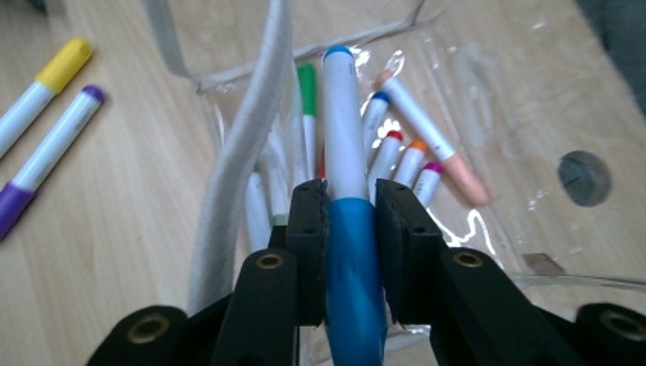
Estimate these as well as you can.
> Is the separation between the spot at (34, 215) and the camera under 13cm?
No
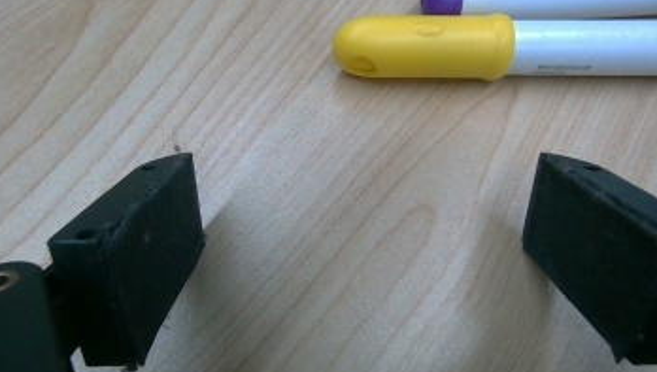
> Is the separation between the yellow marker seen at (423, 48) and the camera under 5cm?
No
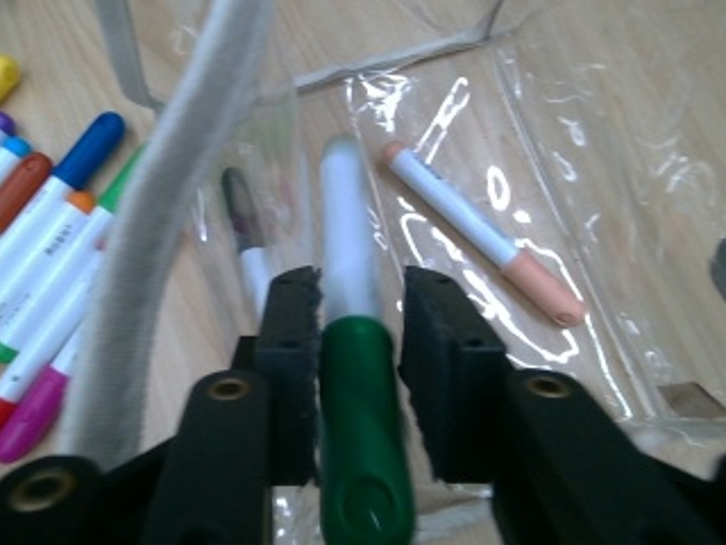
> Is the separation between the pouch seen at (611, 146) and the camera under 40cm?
Yes
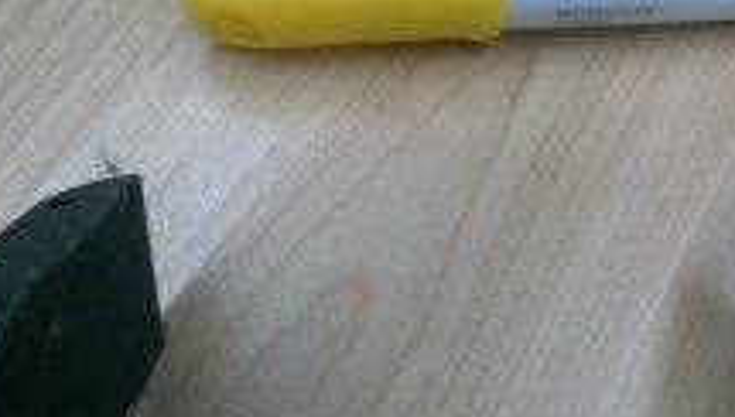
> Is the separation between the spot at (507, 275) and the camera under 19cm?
Yes
